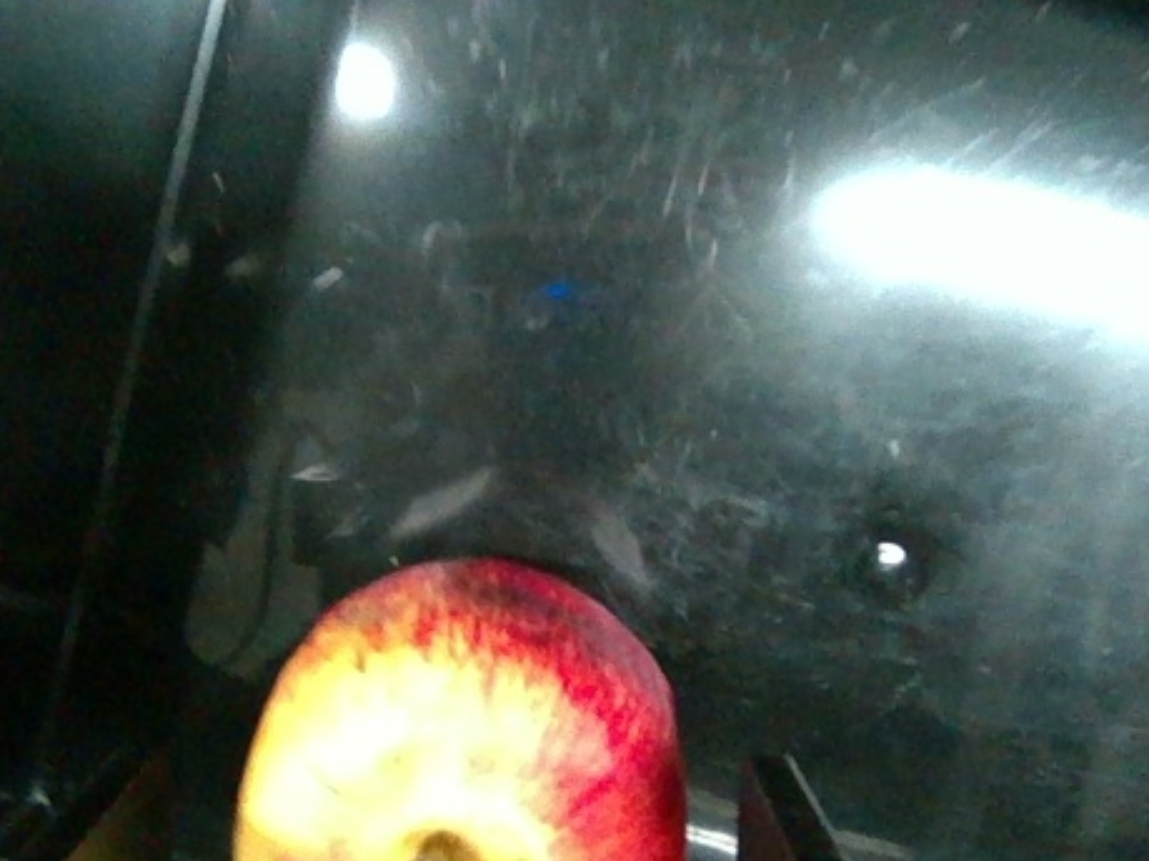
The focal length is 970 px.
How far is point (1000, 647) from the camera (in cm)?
18.5
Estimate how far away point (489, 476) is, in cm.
18.9
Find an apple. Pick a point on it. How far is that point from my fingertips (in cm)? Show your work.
Where the fingertips would meet: at (455, 823), depth ≈ 16.4 cm
Apple: at (461, 809), depth ≈ 12.9 cm
Forward = object depth - fingertip depth = 12.9 - 16.4 = -3.5 cm
Right of the fingertips ≈ 0.3 cm
Down from the fingertips ≈ -1.5 cm
Distance = √(forward² + right² + down²) = √((-3.5)² + 0.3² + (-1.5)²) = 3.8 cm
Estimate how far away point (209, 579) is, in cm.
19.7
